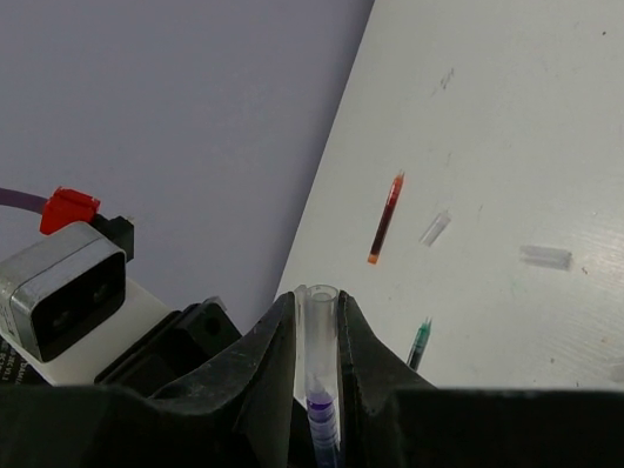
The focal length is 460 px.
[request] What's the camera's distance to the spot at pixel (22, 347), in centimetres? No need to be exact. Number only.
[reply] 18
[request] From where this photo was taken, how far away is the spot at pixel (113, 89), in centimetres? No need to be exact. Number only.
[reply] 66
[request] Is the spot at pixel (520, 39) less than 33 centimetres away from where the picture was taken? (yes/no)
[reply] no
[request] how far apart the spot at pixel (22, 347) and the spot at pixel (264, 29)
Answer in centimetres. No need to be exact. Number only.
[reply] 65
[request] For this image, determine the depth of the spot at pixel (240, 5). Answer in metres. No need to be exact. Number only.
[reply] 0.70
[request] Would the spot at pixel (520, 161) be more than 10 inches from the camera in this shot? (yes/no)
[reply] yes
